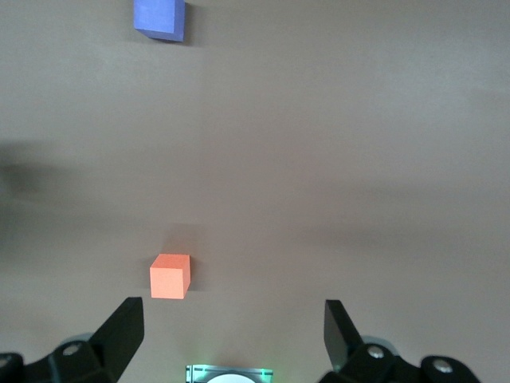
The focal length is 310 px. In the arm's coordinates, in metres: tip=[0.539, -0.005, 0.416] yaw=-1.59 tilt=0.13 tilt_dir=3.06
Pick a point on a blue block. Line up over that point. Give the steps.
Blue block: at (158, 17)
Going straight down, the gripper lands at: (250, 170)
Error right in the image ≈ -0.131 m
Error up in the image ≈ 0.240 m
Image right, in the arm's axes = (cos(yaw), sin(yaw)) = (cos(-1.59), sin(-1.59)) = (-0.019, -1.000)
Image up, in the arm's axes = (-sin(yaw), cos(yaw)) = (1.000, -0.019)
Move = error right · image right + error up · image up = -0.131 · (-0.019, -1.000) + 0.240 · (1.000, -0.019) = (0.242, 0.126) m
Target = tip + move = (0.539, -0.005) + (0.242, 0.126) = (0.781, 0.121) m
Length of the move = √(0.242² + 0.126²) = 0.273 m
Lined up to begin with (within 0.02 m)? 0.273 ≥ 0.02, so no
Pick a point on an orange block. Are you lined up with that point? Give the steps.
Orange block: at (170, 274)
Going straight down, the gripper lands at: (250, 170)
Error right in the image ≈ -0.148 m
Error up in the image ≈ -0.181 m
Image right, in the arm's axes = (cos(yaw), sin(yaw)) = (cos(-1.59), sin(-1.59)) = (-0.019, -1.000)
Image up, in the arm's axes = (-sin(yaw), cos(yaw)) = (1.000, -0.019)
Move = error right · image right + error up · image up = -0.148 · (-0.019, -1.000) + (-0.181) · (1.000, -0.019) = (-0.178, 0.151) m
Target = tip + move = (0.539, -0.005) + (-0.178, 0.151) = (0.361, 0.146) m
Length of the move = √((-0.178)² + 0.151²) = 0.233 m
Lined up (within 0.02 m)? 0.233 ≥ 0.02, so no
